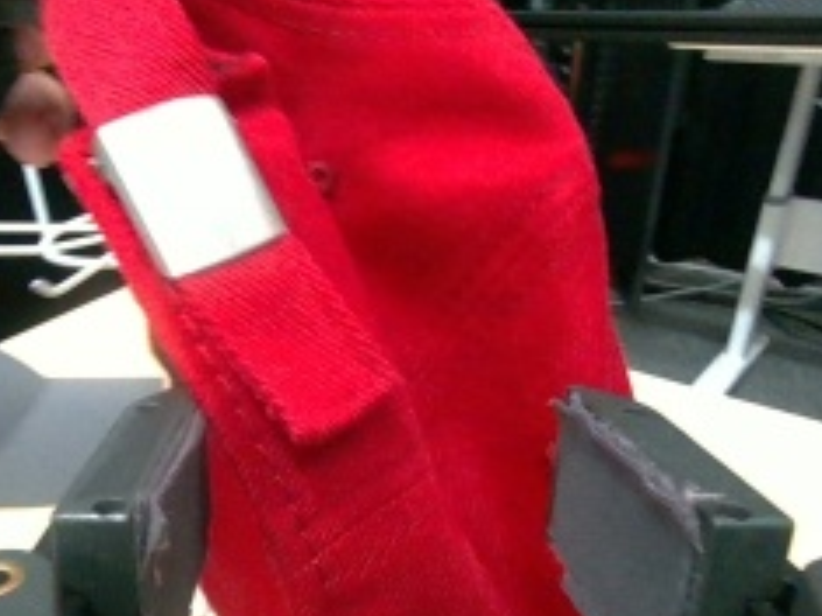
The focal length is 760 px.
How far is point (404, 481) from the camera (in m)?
0.125
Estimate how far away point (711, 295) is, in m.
2.041
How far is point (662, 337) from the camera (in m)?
1.881
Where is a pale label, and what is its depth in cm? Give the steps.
Location: (190, 183)
Endpoints: (148, 111), (224, 264)
Size in the image = √((224 − 148)² + (264 − 111)²) = 171 px
Real size ≈ 2.7 cm
Distance = focal length × real size / size in the image = 760 × 2.7 / 171 = 12.0 cm
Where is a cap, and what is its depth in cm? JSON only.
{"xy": [407, 344], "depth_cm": 14.7}
